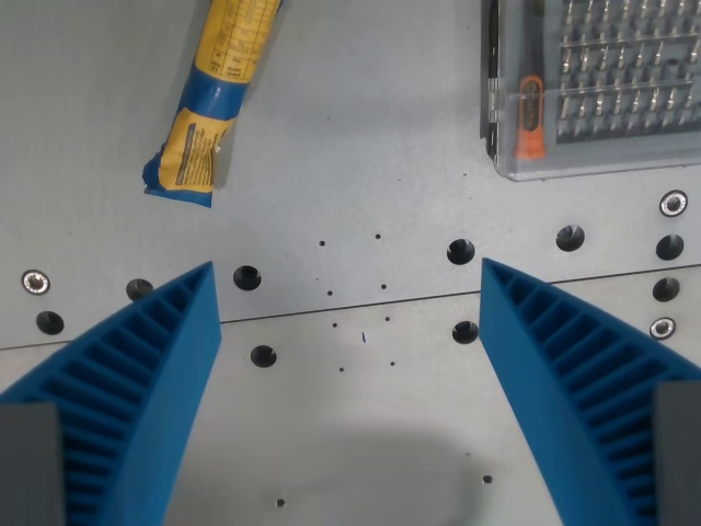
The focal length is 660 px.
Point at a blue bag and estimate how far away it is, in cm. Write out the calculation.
Location: (213, 98)
Endpoints: (184, 86), (241, 106)
Apparent span = √((241 - 184)² + (106 - 86)²) = 60 px
True span ≈ 3.2 cm
Distance from the camera = focal length · true span / apparent span = 660 · 3.2 / 60 = 35.2 cm
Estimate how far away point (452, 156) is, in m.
0.41
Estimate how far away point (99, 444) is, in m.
0.10
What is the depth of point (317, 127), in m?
0.40
